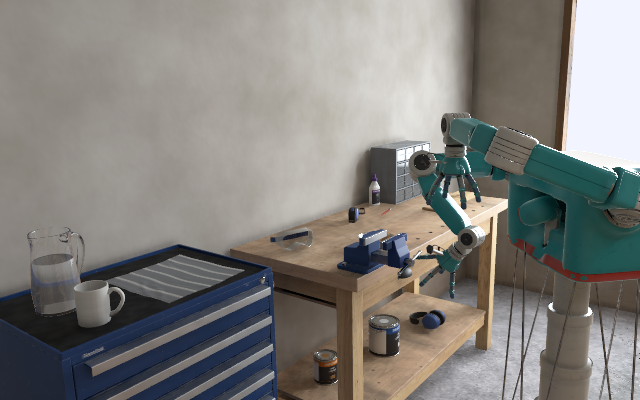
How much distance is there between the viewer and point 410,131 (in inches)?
130.28

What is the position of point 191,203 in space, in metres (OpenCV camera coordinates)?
(-0.479, 0.013, 2.028)

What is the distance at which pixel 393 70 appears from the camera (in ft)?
10.07

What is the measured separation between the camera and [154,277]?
1.66 metres

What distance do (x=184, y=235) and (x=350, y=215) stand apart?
84.5cm

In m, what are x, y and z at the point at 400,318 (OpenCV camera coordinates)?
(0.445, 0.655, 3.007)

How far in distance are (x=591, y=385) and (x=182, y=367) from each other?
2252mm

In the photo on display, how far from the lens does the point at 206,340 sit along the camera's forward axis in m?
1.52

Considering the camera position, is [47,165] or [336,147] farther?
[336,147]

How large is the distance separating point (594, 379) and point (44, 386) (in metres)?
2.62

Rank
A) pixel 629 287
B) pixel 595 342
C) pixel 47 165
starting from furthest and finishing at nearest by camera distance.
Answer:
pixel 629 287 → pixel 595 342 → pixel 47 165

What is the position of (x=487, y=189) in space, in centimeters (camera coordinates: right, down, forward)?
(124.5, -7.8, 404.6)

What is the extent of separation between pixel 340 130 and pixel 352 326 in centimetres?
112.7

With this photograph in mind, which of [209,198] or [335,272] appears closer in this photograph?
[335,272]

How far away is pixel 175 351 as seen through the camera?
56.32 inches

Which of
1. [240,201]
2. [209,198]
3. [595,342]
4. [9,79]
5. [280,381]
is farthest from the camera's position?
[595,342]

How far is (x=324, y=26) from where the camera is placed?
2.54 meters

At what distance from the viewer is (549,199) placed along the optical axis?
153.5cm

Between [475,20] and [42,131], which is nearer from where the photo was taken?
[42,131]

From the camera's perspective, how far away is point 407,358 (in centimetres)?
257.4

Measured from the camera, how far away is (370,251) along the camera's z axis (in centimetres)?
191.2

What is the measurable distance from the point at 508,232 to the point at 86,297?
1235mm

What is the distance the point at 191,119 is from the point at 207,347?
87.4cm
